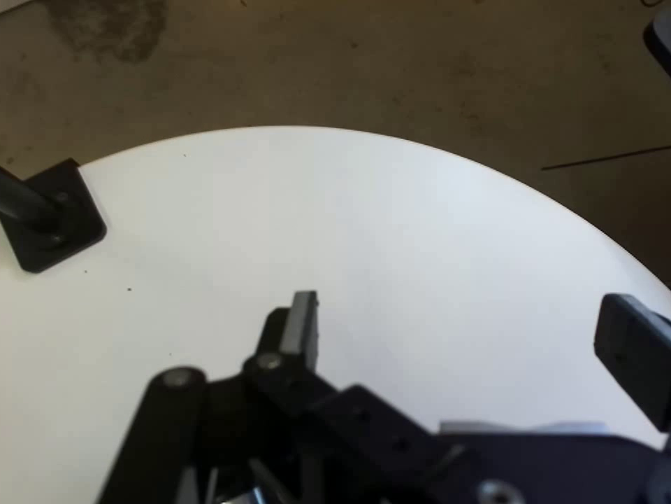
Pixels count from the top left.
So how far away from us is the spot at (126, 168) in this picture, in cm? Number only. 49.6
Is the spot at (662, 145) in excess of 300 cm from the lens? no
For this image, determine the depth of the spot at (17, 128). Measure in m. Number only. 1.390
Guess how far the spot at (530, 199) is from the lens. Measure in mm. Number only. 490
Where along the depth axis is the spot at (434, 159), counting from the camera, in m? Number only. 0.501
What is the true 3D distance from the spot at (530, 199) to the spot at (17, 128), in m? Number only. 1.390
